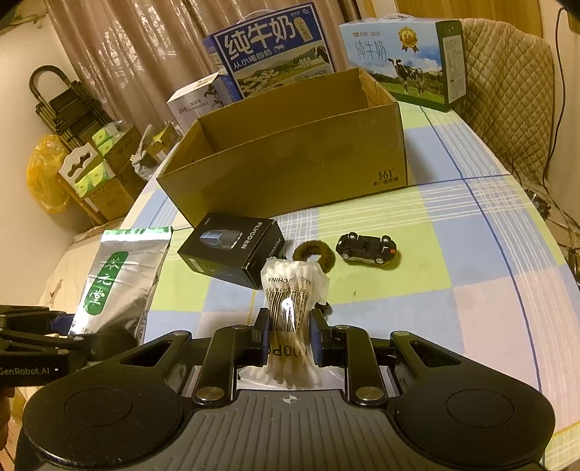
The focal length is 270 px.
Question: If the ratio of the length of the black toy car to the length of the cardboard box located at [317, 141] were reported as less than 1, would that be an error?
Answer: No

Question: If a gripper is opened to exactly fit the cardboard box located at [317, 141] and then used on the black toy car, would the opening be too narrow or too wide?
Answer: Too wide

